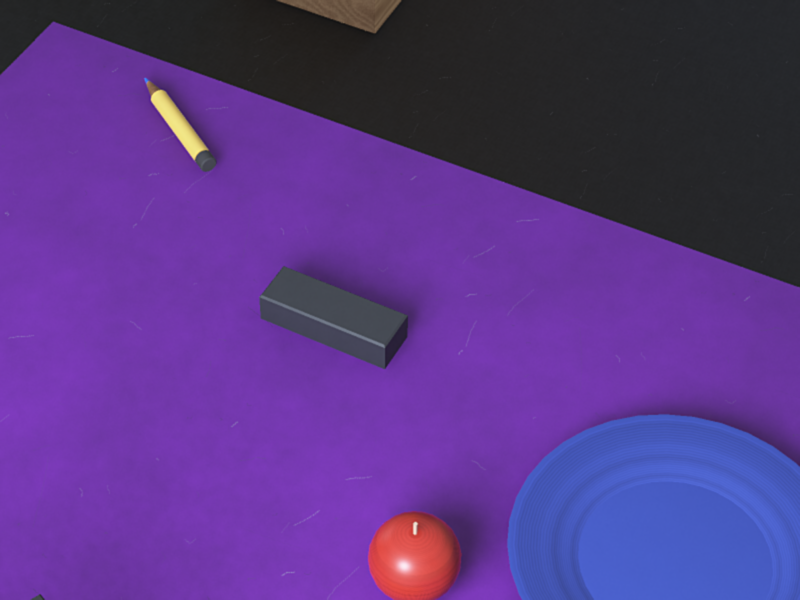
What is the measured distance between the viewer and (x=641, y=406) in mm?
1362

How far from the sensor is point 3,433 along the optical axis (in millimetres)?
1342

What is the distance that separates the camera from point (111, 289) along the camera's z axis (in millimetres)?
1435

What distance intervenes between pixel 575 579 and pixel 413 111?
152.0 cm

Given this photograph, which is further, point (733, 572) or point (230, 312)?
point (230, 312)

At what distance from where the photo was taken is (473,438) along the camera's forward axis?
134.2cm

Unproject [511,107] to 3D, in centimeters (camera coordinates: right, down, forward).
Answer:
(15.9, -27.5, 271.0)

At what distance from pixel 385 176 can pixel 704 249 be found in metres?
1.09

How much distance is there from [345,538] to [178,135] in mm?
413

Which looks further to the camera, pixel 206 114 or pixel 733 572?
pixel 206 114

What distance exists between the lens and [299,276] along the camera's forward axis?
140.9 cm

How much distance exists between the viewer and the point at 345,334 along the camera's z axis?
137.6 cm

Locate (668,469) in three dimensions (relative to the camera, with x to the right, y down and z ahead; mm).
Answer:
(186, 117, 1316)

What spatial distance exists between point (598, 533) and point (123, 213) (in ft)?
1.53

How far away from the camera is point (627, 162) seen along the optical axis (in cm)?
263.6

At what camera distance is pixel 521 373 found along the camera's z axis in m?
1.38

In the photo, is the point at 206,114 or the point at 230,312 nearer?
the point at 230,312

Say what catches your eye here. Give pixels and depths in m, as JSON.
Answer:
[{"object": "marker", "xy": [181, 127], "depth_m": 1.536}]
